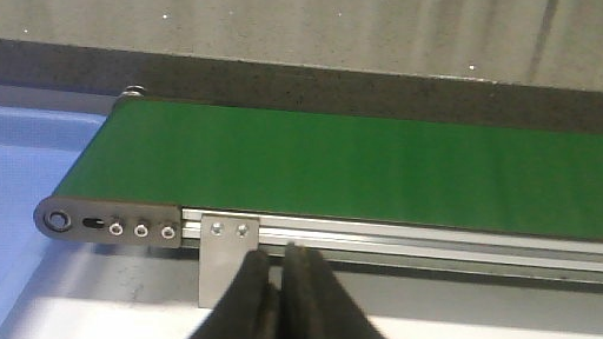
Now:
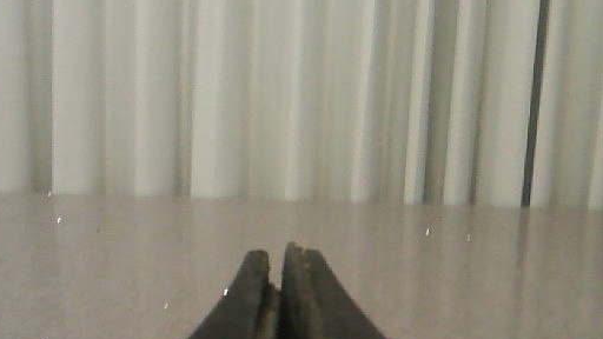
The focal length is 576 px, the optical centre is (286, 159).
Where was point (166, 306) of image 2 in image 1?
[164, 17]
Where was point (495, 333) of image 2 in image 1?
[523, 62]
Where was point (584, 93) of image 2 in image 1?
out of view
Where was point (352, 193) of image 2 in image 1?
out of view
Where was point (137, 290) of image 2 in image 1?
[131, 3]
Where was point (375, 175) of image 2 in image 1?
out of view
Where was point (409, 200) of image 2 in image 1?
out of view
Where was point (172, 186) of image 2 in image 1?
out of view
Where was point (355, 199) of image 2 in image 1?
out of view
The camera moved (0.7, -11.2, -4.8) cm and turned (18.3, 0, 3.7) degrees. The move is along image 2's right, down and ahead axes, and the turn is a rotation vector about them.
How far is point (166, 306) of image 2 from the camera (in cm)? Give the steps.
In image 1: (164, 17)
Lens distortion: small
Without the rotation = (164, 17) rotated by (-18.3, 0, -3.7) degrees = (164, 212)
Disparity in y = 212 - 306 = -94 px
Pixels from centre = 212 - 159 = 53 px
Depth = (focal length * move down - pixels from centre * move ahead) / disparity = (576 * (-11.2) - 53 * (-4.8)) / (-94) = (-6451.2 - (-254.4)) / (-94) = -6196.8 / (-94) = 65.9 cm
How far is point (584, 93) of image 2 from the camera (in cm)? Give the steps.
In image 1: out of view, so can't triangulate
Depth ~ 117.5 cm
